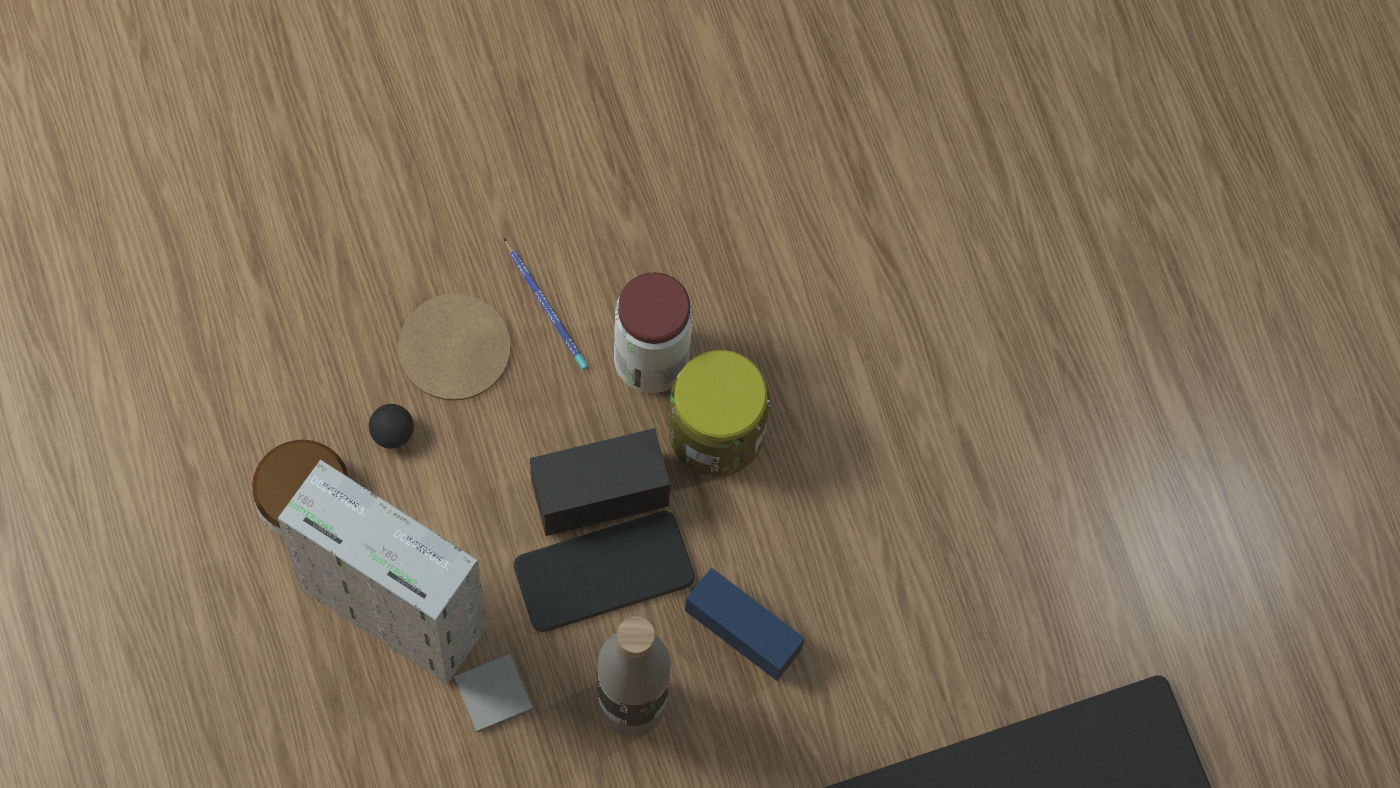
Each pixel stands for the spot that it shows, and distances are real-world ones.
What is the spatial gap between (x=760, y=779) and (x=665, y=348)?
0.380 m

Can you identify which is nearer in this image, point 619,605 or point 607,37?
point 619,605

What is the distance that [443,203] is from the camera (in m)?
2.953

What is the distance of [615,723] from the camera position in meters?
2.766

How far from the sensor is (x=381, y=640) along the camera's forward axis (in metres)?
2.809

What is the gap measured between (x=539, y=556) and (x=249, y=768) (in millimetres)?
310

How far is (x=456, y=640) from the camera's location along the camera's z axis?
273.1 centimetres

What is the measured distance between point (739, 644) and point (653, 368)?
9.93 inches

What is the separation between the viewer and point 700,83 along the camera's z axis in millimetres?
3001

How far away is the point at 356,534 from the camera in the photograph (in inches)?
103.34

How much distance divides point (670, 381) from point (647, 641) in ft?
1.176

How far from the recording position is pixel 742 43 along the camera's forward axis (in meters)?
3.016

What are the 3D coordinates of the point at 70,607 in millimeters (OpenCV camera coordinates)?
(-548, 186, 2818)

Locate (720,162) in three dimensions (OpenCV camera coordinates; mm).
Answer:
(19, -213, 2976)

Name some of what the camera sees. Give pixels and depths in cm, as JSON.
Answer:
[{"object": "jar", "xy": [718, 413], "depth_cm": 278.4}]

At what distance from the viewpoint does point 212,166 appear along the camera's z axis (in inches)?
116.46

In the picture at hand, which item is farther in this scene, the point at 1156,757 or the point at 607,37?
the point at 607,37
